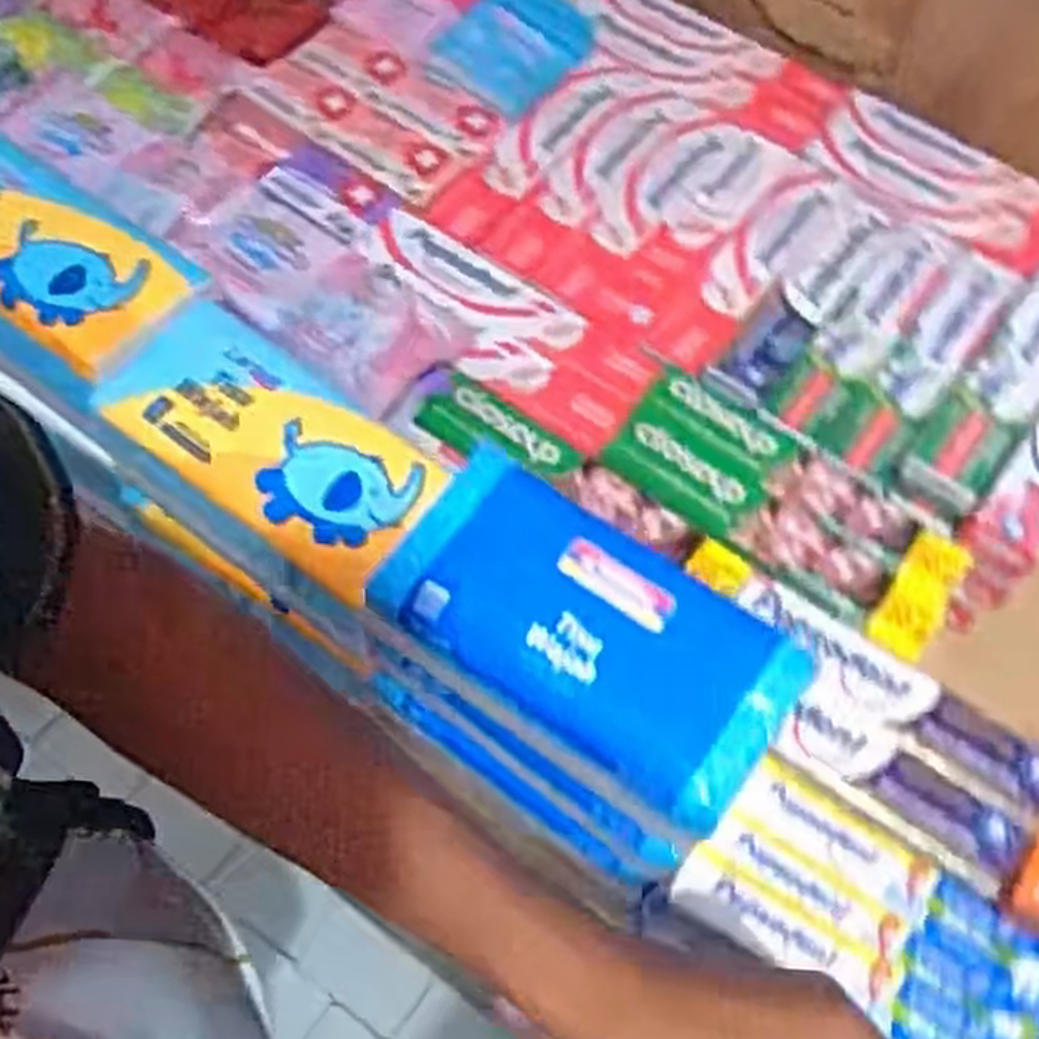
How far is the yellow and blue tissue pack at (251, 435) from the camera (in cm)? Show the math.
Edges: (135, 348), (403, 542)
Real size ~ 17.0 cm
Size in pixels = sqrt((403 - 135)**2 + (542 - 348)**2) = 331 px
Focal length ~ 1150 px
Distance from the camera = focal length * real size / size in pixels = 1150 * 17.0 / 331 = 59.1 cm
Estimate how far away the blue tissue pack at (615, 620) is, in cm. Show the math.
Edges: (423, 515), (763, 753)
Real size ~ 19.2 cm
Size in pixels = sqrt((763 - 423)**2 + (753 - 515)**2) = 415 px
Distance from the camera = focal length * real size / size in pixels = 1150 * 19.2 / 415 = 53.2 cm
